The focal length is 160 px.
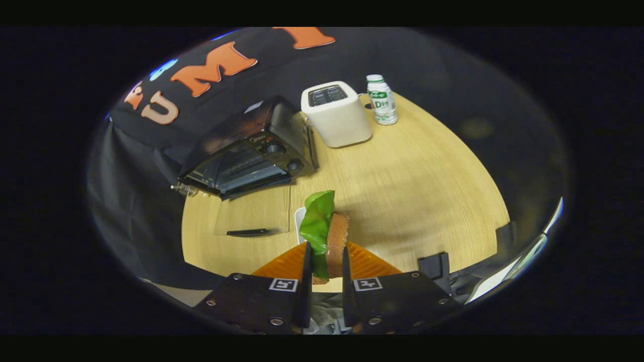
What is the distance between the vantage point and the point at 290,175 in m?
0.396

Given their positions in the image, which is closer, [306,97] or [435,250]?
[435,250]

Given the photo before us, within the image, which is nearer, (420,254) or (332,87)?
(420,254)

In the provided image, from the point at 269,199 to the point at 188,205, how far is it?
53.8 centimetres

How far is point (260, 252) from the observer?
359 mm

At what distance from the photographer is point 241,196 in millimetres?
466

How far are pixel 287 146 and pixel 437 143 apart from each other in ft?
1.213

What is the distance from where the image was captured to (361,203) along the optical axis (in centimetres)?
34.1

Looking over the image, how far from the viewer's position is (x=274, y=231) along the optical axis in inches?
14.74

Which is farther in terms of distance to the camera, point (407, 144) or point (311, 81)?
point (311, 81)

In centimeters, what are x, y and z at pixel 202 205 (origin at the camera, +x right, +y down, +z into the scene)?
(-51.9, 8.5, 54.1)

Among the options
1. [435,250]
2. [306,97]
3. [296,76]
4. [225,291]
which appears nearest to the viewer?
[225,291]

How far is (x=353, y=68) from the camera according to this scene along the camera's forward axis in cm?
46.8

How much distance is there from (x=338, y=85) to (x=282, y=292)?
1.552ft

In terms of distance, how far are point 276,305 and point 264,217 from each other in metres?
0.377

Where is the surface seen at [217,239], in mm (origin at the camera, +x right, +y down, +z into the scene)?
(-351, 193, 423)

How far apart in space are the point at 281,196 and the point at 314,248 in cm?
30.0

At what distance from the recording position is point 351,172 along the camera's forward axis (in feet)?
1.253

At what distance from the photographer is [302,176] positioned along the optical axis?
41.3 cm

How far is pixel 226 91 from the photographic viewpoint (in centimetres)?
49.1

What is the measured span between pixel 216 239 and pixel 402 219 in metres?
0.542

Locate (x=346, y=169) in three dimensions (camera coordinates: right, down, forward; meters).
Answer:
(0.049, -0.049, 0.389)

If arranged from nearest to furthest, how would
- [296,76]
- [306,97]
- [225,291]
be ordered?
[225,291]
[306,97]
[296,76]
